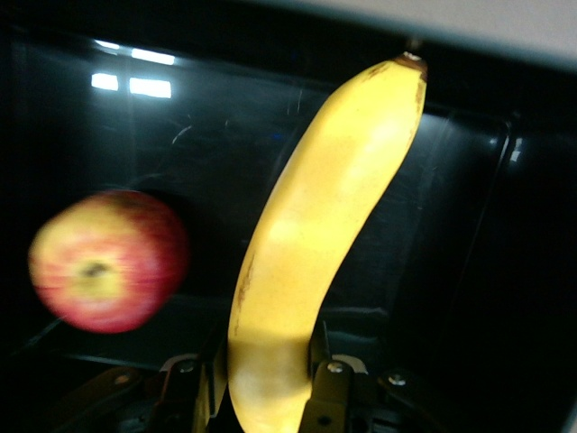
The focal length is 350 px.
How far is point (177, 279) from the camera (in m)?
0.184
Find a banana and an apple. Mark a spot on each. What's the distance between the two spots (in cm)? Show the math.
Banana: pixel (316, 234), depth ~ 12.2 cm
Apple: pixel (107, 262), depth ~ 16.6 cm
Difference across the image ~ 9.8 cm
Depth difference = 16.6 - 12.2 = 4.4 cm
Total distance = sqrt(difference across the image**2 + depth difference**2) = sqrt(9.8**2 + 4.4**2) = 10.7 cm
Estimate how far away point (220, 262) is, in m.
0.233
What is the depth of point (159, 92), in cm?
20.7
